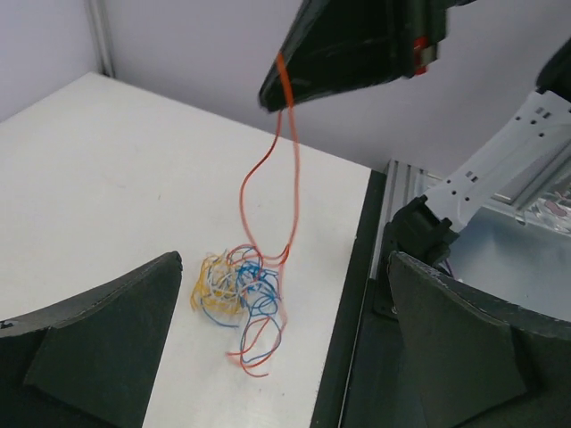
What's the z-distance of the spot at pixel (x=351, y=307) from the camera? Tell me briefly.
Answer:
Estimated at 53.1 cm.
How far away does the spot at pixel (x=140, y=286) sit from the point where this was shot? Answer in a sentence.
Answer:
It's 10.9 cm away.
How much distance separates the camera from the spot at pixel (x=339, y=364)? Tell me briefly.
Answer:
Looks like 47.0 cm.
